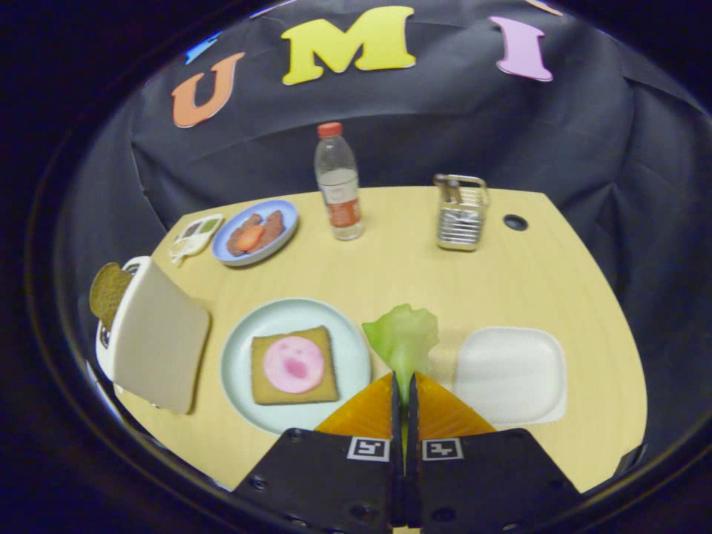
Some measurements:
(1) The surface at 310,383 — depth? Use a full sentence.
Solution: The range from the camera to the surface at 310,383 is 0.228 m.
(2) What depth does the camera see the surface at 591,150 at? Use a full sentence.
Solution: Measured from the camera, the surface at 591,150 is 0.372 m away.
(3) Depth estimate for the surface at 563,156, please. Use a full sentence.
Solution: In this image, the depth of the surface at 563,156 is roughly 0.452 m.
